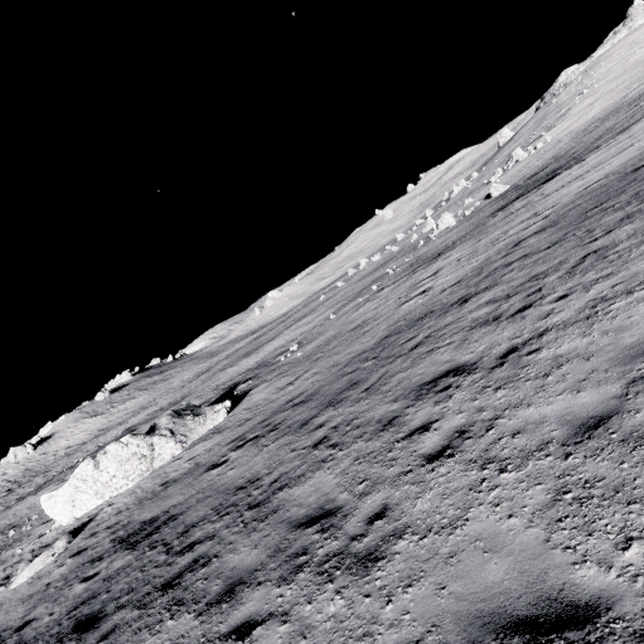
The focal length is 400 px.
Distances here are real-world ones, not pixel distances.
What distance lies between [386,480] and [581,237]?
9287 millimetres

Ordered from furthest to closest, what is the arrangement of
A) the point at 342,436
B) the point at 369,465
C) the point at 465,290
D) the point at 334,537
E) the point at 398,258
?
1. the point at 398,258
2. the point at 465,290
3. the point at 342,436
4. the point at 369,465
5. the point at 334,537

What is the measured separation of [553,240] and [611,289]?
19.4ft

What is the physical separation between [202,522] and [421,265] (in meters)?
22.1

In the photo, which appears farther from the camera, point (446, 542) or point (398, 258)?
point (398, 258)

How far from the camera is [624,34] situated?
232 feet

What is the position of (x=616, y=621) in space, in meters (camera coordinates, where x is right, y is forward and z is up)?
(2.18, 2.81, -2.22)

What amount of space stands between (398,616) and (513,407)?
11.4 feet

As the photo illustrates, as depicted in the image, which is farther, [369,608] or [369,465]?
[369,465]

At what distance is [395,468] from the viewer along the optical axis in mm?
6582

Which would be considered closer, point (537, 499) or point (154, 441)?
point (537, 499)

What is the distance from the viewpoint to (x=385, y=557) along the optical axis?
4.85m

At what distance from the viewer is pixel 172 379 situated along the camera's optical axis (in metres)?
78.6

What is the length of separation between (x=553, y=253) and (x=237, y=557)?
11103 millimetres

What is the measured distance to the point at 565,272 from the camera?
9639mm

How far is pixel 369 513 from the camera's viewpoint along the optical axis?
5.87 meters

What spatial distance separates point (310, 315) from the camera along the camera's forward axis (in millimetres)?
45260

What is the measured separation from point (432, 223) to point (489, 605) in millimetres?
53557

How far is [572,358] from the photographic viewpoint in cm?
627

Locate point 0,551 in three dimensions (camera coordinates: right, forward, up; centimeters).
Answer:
(-1868, 2320, -1341)

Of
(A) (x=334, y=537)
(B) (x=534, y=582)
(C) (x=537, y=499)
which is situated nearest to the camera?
(B) (x=534, y=582)

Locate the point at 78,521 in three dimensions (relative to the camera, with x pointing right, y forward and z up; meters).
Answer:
(-11.12, 18.26, -9.17)

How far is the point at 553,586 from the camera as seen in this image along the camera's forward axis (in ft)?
10.9
